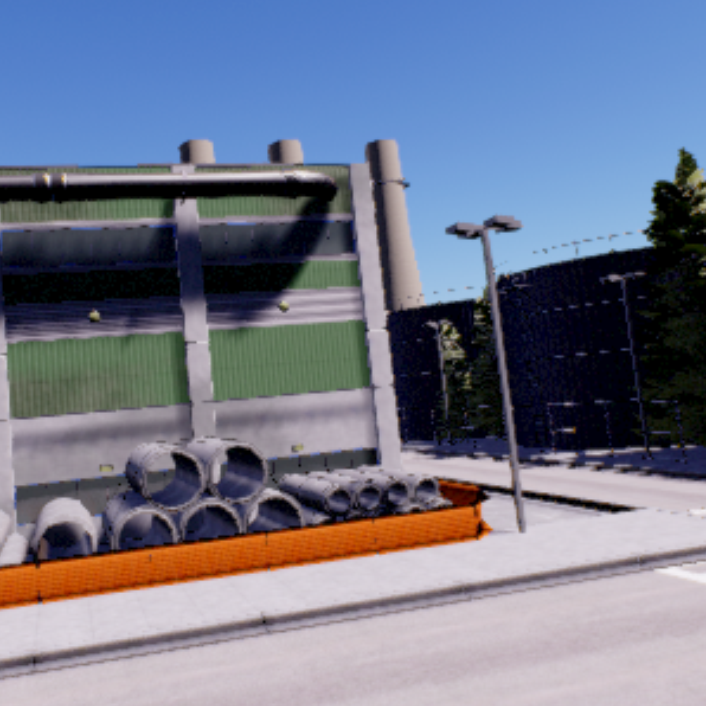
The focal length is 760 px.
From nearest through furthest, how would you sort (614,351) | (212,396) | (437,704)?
(437,704) → (212,396) → (614,351)

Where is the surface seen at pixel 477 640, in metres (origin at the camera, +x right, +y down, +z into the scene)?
(2.32, 5.67, 15.86)

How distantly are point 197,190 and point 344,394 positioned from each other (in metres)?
10.7

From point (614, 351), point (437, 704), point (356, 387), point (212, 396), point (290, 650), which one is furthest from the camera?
point (614, 351)

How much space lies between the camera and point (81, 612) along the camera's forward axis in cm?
1839

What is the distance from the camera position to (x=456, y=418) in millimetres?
67114

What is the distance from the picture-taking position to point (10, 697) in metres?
13.7

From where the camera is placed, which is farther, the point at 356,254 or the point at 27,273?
the point at 356,254

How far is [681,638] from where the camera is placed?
1552 centimetres

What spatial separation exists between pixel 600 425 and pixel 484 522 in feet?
88.2

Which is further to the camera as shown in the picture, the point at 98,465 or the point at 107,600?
the point at 98,465

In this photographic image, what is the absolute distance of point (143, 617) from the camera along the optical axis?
17.7 m

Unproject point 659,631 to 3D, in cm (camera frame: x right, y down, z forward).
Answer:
(575, 532, 1598)

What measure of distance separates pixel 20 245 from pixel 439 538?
62.9ft

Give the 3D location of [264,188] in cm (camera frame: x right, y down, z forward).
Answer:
(-379, -681, 3069)

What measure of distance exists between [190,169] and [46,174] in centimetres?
609

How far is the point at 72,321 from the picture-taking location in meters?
28.9

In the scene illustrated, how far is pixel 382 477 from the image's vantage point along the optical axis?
91.2 feet

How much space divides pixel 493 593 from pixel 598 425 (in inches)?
1354

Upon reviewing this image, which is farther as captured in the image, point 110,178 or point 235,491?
point 110,178

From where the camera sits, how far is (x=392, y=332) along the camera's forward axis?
7497 centimetres

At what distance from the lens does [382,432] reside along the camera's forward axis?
109ft

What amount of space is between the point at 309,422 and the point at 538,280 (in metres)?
26.9
